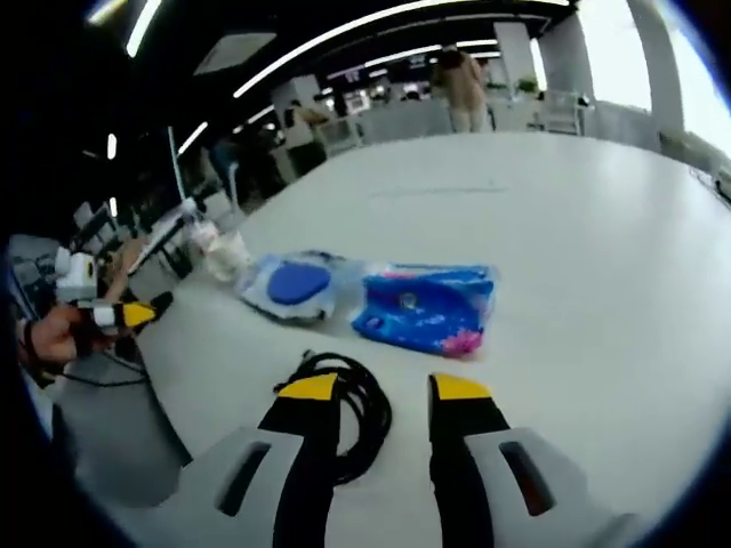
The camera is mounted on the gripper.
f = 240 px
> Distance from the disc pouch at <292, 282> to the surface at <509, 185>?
The distance is about 16.5 in.
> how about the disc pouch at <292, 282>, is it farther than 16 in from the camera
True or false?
False.
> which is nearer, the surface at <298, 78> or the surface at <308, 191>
The surface at <308, 191> is in front.
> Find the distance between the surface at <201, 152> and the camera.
It's 134.4 in away.
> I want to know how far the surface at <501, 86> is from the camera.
About 110.8 in from the camera.
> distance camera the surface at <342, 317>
It's roughly 10.4 in from the lens.
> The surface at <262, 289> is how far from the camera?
That's 13.4 in.
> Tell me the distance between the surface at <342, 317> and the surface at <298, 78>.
Somewhere around 170.1 in.
